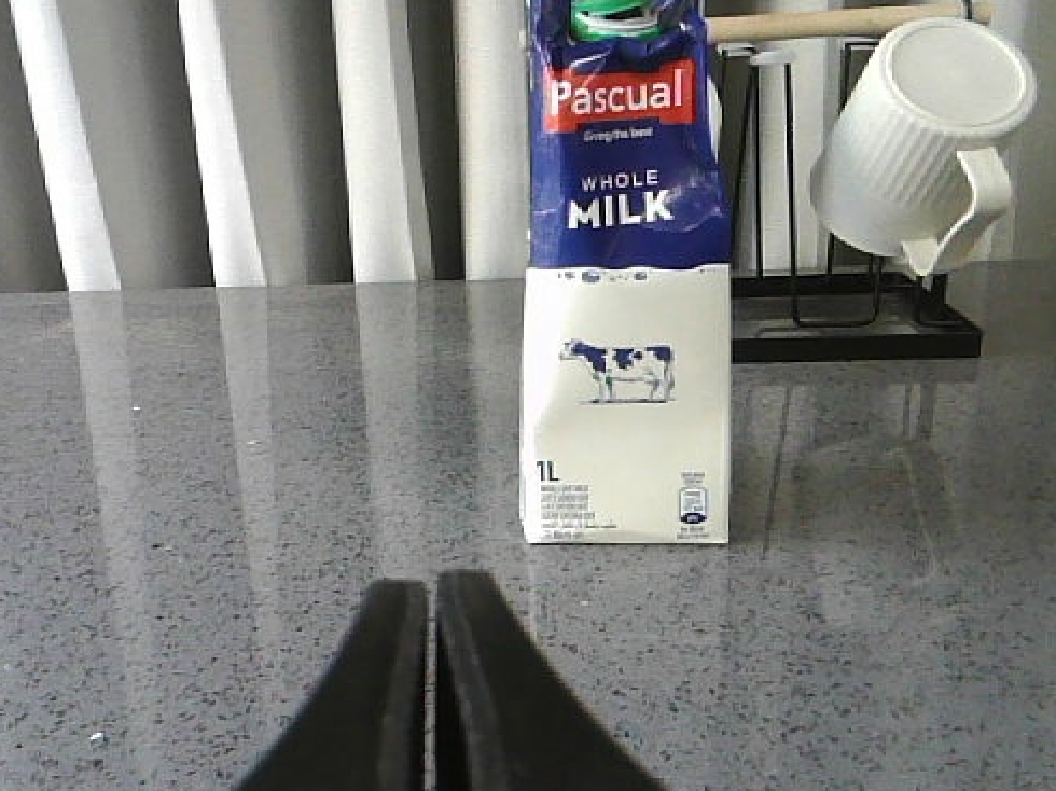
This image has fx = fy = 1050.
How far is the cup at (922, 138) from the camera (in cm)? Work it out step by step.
Actual size ≈ 8.5 cm
Edges: (848, 101), (1010, 182)
Apparent size = √((1010 - 848)² + (182 - 101)²) = 181 px
Depth = focal length · actual size / apparent size = 1050 · 8.5 / 181 = 49.3 cm
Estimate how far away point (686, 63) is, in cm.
33.6
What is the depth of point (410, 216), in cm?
76.9
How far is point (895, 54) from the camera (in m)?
0.504
